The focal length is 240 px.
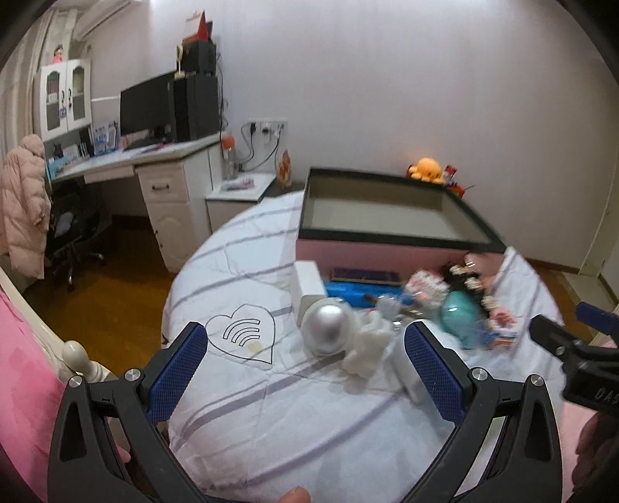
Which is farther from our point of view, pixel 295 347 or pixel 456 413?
pixel 295 347

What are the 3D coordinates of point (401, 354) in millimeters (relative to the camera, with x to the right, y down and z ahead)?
(77, 78, 165)

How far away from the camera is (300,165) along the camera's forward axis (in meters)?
1.384

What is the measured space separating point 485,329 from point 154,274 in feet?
5.210

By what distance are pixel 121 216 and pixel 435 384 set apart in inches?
101.64

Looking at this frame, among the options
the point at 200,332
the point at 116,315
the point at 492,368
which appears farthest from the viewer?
the point at 116,315

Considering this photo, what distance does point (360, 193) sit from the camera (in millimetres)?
440

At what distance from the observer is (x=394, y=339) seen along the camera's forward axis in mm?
195

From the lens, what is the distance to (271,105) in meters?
1.185

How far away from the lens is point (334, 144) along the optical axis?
1284 millimetres

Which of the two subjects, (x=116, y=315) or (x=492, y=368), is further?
(x=116, y=315)

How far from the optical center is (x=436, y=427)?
12.3 cm

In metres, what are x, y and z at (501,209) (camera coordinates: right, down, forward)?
(1.479, -0.334, 1.297)

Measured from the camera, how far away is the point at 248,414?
0.139 meters

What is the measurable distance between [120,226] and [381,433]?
8.136 feet

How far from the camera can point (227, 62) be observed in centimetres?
102.6

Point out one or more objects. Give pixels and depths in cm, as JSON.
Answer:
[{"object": "monitor", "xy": [144, 108], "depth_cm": 105.9}, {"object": "silver ball", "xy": [328, 333], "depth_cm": 16.6}, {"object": "white figurine", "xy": [368, 348], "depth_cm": 15.5}, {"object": "white desk", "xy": [154, 170], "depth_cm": 92.1}, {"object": "white block", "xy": [307, 288], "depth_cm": 20.2}, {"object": "blue flat case", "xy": [350, 292], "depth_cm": 22.7}]

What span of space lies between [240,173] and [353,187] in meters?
1.163
